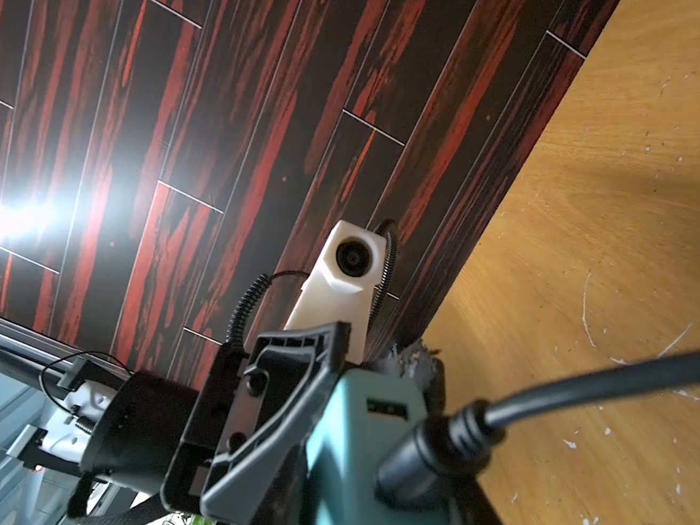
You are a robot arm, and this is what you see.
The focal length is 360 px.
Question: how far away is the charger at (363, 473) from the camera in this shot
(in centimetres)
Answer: 7.3 cm

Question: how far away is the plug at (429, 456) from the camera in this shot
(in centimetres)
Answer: 6.0 cm

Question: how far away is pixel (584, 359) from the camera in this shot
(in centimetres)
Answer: 27.6 cm

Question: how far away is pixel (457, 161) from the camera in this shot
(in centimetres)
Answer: 57.8 cm

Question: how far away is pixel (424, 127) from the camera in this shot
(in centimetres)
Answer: 56.3 cm

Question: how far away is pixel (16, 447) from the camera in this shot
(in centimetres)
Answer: 28.9 cm

